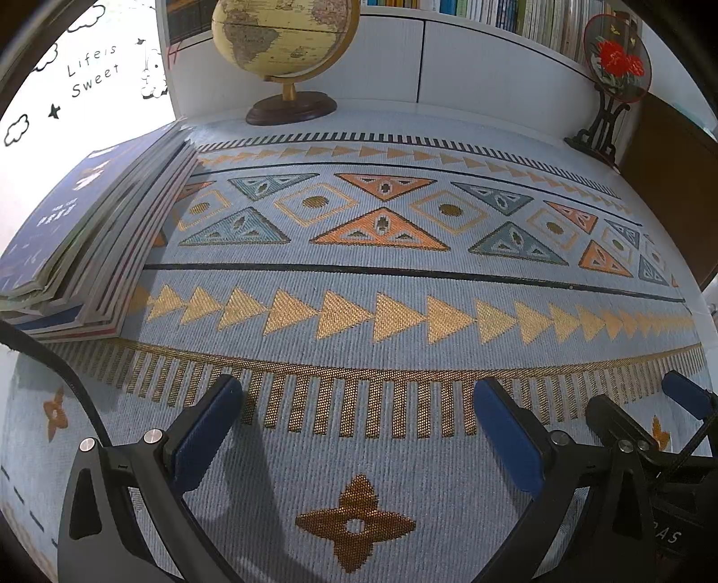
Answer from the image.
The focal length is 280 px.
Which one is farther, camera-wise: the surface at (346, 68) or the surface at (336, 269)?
The surface at (346, 68).
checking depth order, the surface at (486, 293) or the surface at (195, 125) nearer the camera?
The surface at (486, 293).
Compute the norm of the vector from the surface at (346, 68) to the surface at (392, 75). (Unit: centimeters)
About 8.0 cm.
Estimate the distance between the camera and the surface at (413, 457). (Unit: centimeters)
About 9.5 cm.
